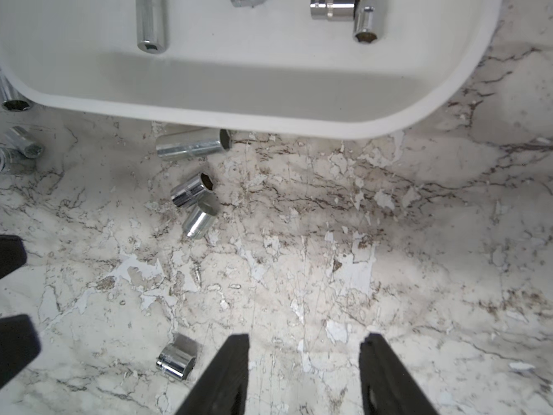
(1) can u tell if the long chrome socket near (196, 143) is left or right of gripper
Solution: Left
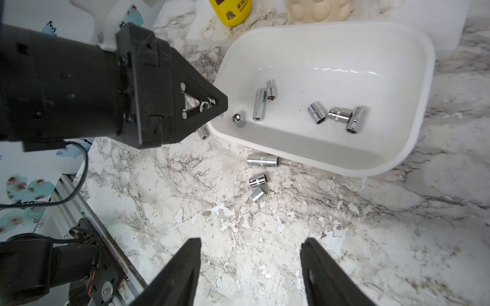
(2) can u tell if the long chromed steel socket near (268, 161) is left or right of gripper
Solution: Right
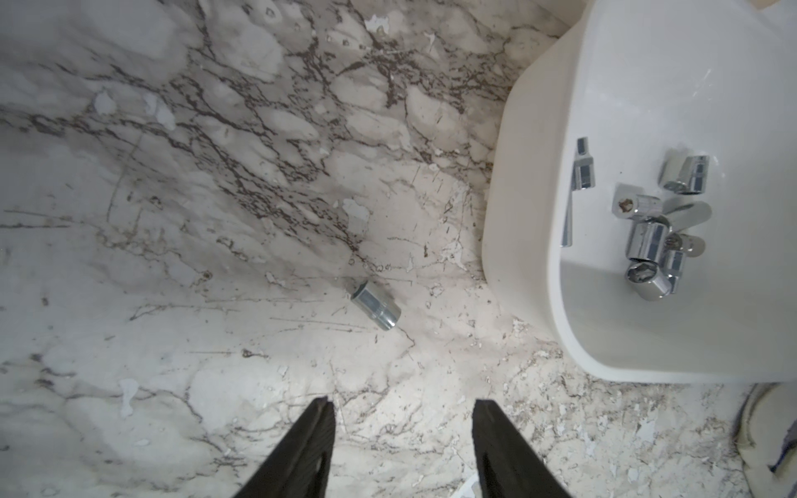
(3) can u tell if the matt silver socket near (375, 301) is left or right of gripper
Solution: Left
